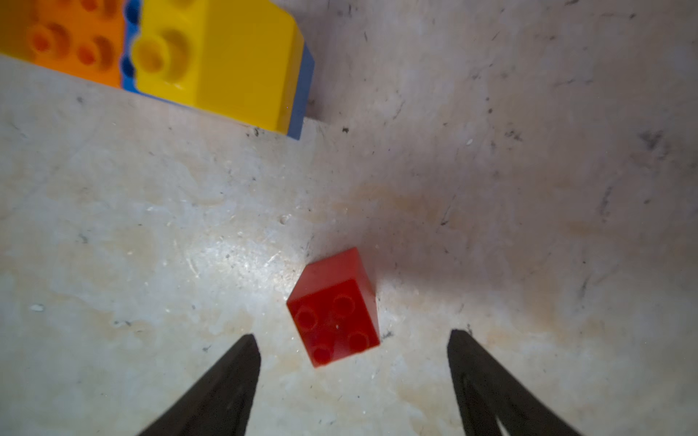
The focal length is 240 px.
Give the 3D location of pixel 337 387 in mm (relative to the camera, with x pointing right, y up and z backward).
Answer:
(-9, -103, -156)

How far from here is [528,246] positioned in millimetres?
139

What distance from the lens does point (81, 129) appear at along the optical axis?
0.436ft

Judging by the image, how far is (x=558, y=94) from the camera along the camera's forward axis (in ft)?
0.412

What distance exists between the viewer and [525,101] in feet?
0.414

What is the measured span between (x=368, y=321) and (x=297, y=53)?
0.098 meters

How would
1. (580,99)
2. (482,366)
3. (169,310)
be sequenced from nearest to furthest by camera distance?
(482,366), (580,99), (169,310)

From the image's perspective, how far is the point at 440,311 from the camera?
147 mm

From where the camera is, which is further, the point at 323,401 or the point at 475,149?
the point at 323,401

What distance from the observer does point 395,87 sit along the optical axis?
0.126 meters

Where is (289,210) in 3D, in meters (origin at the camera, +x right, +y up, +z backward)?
(-0.035, 0.002, -0.138)

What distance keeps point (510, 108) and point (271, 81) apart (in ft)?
0.393

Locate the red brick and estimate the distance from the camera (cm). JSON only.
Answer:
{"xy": [333, 307], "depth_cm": 10.0}

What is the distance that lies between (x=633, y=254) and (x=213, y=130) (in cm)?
24.4

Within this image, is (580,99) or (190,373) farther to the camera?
(190,373)

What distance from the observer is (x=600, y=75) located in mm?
124

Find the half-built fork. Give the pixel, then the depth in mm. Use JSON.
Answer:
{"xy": [211, 57], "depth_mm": 64}

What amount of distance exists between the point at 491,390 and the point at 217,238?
14.1 cm

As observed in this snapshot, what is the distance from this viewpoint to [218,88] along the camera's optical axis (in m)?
0.066
